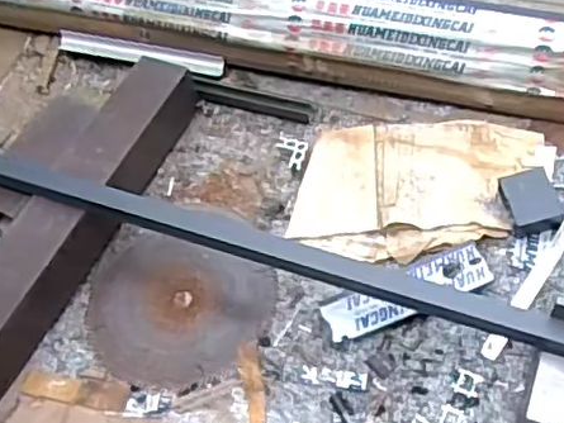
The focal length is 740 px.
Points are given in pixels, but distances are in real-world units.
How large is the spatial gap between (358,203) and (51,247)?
1.290 feet

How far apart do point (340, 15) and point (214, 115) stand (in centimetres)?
24.4

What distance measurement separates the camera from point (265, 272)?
3.149 ft

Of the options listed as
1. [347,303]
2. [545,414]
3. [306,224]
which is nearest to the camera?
[545,414]

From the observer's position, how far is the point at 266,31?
42.63 inches

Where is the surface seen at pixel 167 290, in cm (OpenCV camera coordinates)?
(-14.6, 10.2, 97.5)

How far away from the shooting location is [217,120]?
1129mm

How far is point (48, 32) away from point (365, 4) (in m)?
0.543

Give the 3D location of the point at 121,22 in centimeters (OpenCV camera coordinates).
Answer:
(-24.6, -29.2, 116.3)

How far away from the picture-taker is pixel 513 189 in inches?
35.62

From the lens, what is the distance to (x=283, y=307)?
93.8 centimetres

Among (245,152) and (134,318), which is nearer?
(134,318)

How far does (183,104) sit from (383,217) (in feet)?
1.185

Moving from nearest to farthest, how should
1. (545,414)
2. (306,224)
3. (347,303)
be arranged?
1. (545,414)
2. (347,303)
3. (306,224)

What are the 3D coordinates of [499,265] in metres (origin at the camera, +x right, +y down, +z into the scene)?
(0.274, 0.068, 0.906)

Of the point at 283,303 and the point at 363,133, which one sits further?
the point at 363,133

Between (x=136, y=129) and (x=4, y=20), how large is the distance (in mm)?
392

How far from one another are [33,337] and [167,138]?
0.333m

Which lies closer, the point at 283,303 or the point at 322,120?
the point at 283,303

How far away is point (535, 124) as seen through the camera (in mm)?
1006

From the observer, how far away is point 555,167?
962 mm

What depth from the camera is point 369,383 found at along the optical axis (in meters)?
0.855

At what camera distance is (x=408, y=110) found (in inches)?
42.16
